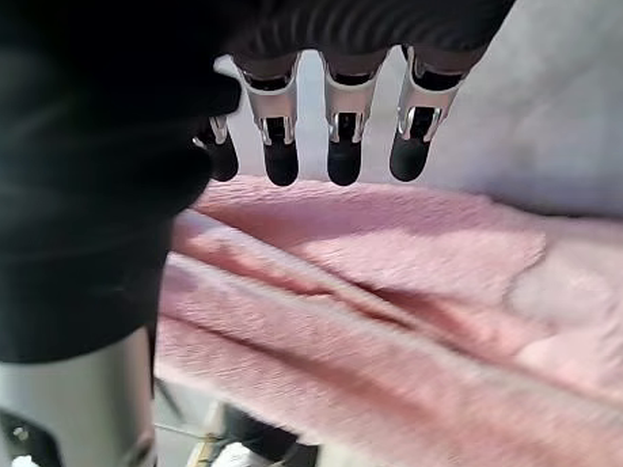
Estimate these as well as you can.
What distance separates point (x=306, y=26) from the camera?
Approx. 8.0 cm

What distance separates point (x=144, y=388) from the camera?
Approx. 7.9 cm

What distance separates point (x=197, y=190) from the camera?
Approx. 7.0 cm

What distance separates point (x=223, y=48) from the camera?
Approx. 6.5 cm

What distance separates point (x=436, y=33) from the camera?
Approx. 8.8 cm

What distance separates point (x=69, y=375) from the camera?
Approx. 6.6 cm

